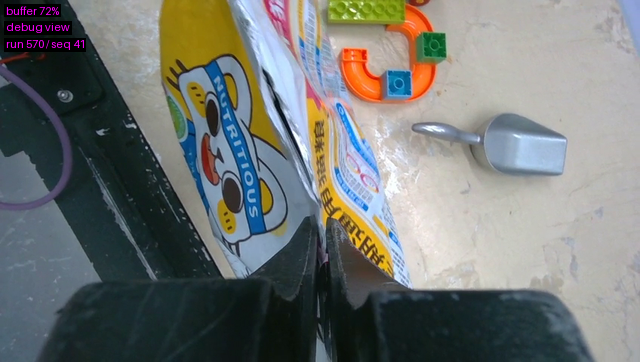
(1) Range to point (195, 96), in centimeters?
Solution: About 17.2 cm.
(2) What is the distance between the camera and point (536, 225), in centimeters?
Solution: About 47.6 cm.
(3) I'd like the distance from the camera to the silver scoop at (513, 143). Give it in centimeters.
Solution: About 44.4 cm.
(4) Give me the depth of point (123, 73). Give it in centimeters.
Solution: About 36.7 cm.
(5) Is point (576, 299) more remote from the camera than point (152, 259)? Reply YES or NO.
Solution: YES.
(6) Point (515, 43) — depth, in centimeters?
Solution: About 46.6 cm.
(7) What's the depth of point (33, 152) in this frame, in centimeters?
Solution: About 34.4 cm.
